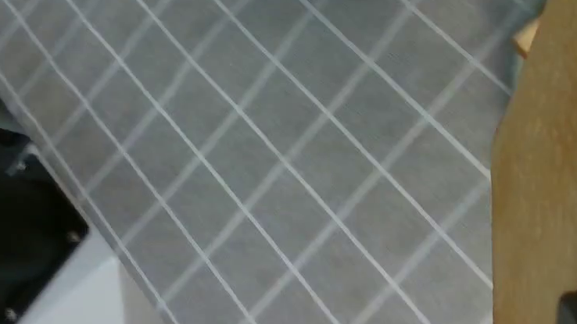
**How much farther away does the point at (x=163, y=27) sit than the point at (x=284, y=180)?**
69 millimetres

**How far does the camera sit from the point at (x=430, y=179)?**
387 millimetres

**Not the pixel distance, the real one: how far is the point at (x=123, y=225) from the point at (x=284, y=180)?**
121 millimetres

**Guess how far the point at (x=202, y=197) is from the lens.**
453 millimetres

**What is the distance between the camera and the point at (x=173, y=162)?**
469 millimetres

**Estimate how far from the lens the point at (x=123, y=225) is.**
478 millimetres

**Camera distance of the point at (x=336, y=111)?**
423 millimetres

